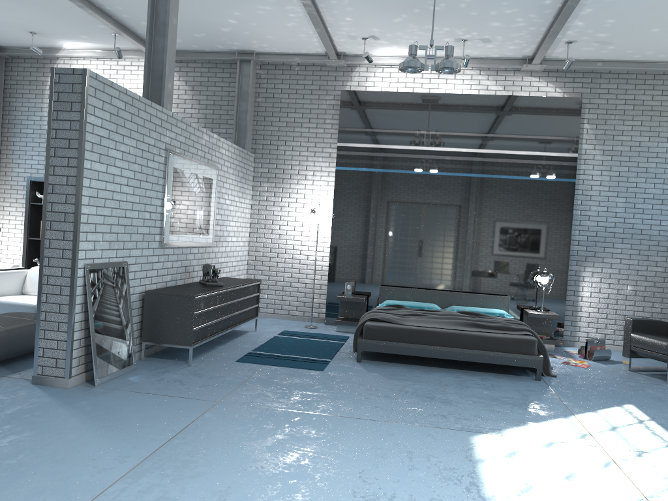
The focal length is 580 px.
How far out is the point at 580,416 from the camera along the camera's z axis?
4.76 meters

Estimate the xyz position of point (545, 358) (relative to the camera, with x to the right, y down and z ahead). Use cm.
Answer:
(228, 116, 623)

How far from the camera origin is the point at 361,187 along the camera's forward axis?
8534 millimetres

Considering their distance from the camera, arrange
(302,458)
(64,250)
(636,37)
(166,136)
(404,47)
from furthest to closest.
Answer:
(404,47), (636,37), (166,136), (64,250), (302,458)

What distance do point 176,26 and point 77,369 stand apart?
3587mm

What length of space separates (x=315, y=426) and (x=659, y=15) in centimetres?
579

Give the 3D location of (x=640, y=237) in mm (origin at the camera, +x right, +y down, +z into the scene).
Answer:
(4294, -187, 8094)

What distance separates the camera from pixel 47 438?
3497 millimetres

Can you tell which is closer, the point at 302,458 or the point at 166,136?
the point at 302,458

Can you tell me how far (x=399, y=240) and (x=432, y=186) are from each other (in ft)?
2.97

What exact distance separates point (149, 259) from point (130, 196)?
73 cm

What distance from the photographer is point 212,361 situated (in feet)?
19.0

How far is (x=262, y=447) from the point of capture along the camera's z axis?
11.8 ft

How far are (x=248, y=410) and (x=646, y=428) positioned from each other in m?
3.11

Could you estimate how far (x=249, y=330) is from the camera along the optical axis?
25.4 feet

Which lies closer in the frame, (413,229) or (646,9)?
(646,9)

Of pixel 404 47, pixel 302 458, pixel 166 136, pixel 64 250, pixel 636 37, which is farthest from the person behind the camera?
pixel 404 47

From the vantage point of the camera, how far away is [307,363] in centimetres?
593

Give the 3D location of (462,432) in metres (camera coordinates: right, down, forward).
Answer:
(0.92, 1.30, 4.14)

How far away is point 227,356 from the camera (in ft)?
19.9

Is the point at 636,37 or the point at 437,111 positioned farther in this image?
the point at 437,111

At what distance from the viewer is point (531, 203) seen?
8169mm

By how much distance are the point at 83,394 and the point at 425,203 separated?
17.8ft
